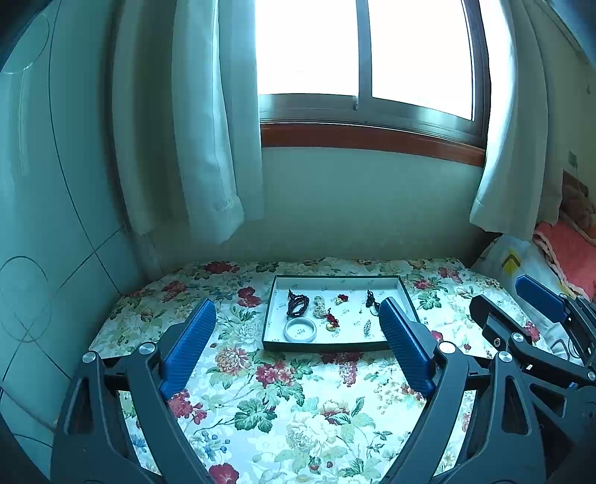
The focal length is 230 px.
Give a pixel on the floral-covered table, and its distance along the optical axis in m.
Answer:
(298, 409), 0.307 m

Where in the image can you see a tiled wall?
(44, 223)

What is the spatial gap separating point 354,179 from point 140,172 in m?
0.627

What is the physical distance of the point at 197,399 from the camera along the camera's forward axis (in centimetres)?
30.7

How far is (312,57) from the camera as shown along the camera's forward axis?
1.980 feet

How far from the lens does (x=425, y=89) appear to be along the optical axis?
61.8 cm

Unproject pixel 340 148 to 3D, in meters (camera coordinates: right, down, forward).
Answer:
(0.125, -0.267, 0.620)

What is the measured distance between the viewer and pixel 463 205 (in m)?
0.705

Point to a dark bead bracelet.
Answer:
(297, 303)

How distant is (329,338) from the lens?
44.1cm

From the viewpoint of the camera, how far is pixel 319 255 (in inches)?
31.07

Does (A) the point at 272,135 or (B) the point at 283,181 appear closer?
(A) the point at 272,135

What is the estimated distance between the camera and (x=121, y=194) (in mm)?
610

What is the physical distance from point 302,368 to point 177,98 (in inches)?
23.19

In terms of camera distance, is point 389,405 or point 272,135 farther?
point 272,135

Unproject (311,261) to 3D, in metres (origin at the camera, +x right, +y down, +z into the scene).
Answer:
(0.044, 0.066, 0.711)

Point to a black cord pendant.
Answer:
[370, 299]

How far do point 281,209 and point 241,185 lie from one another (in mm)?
181

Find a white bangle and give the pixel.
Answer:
[300,329]

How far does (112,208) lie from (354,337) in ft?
2.633

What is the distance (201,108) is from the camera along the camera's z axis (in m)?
0.386
